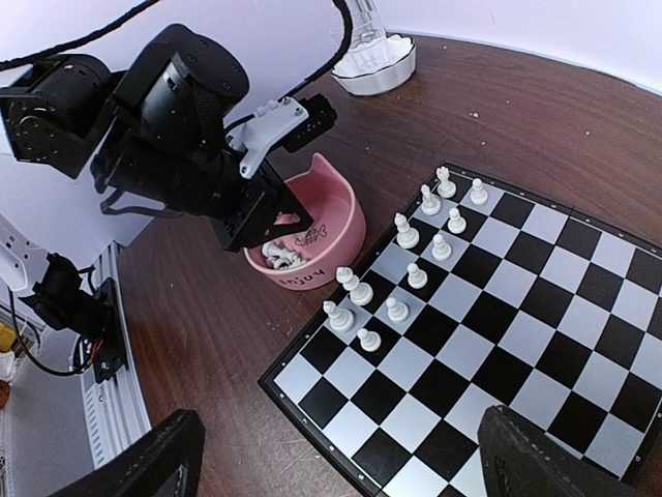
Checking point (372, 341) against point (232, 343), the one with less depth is point (372, 341).
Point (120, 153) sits 196 millimetres from the camera.
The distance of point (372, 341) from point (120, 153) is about 225 millimetres.
